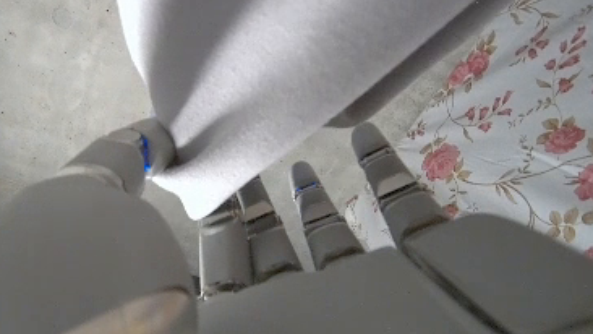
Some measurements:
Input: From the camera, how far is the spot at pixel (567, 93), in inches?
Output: 28.0 inches
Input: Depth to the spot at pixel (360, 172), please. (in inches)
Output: 48.0 inches
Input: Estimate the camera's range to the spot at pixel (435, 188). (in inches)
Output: 33.5 inches
